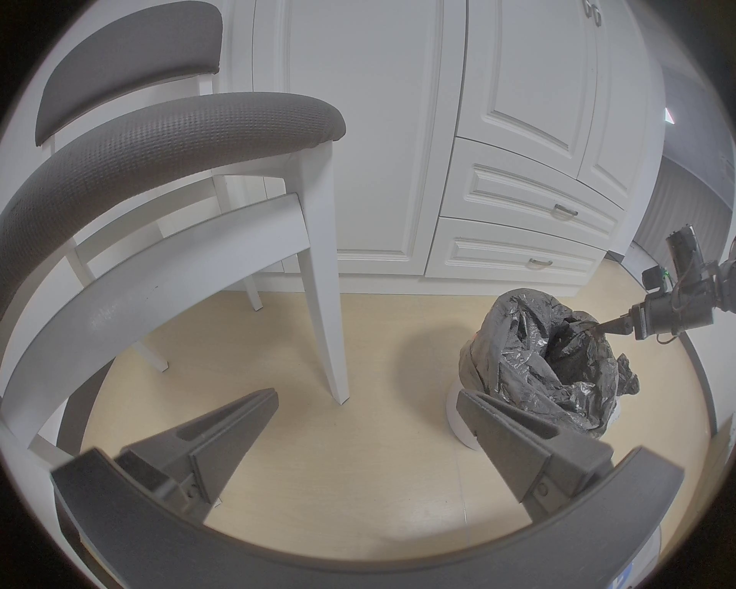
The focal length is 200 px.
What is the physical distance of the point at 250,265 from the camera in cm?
10.9

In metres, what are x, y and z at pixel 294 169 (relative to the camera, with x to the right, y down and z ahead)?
(-0.045, -0.077, 0.104)

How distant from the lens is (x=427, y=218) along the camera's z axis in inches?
17.42

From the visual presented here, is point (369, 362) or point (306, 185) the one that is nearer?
point (306, 185)

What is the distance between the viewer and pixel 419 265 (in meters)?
0.534

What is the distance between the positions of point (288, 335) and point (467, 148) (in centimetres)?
60.4

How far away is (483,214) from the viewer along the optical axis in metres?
0.428

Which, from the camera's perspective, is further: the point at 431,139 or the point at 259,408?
the point at 431,139

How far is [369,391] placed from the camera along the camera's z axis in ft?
1.293

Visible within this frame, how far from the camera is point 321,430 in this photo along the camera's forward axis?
1.078 feet

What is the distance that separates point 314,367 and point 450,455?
338 mm

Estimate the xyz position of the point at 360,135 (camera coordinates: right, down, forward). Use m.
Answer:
(-0.014, -0.308, 0.320)

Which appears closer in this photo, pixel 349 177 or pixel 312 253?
pixel 312 253

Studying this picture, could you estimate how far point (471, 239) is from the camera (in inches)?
18.81

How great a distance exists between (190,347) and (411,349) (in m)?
0.600

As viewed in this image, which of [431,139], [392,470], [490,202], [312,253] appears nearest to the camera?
[312,253]

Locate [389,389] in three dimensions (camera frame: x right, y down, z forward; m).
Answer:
(0.046, 0.203, 0.398)

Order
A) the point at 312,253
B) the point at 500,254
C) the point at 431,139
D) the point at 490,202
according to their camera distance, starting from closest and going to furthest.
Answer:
the point at 312,253, the point at 431,139, the point at 490,202, the point at 500,254

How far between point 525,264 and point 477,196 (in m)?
0.311

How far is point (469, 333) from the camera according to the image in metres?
0.516

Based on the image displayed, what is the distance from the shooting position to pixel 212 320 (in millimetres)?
501

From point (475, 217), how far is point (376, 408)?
19.45 inches

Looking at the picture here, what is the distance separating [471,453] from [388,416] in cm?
18.5
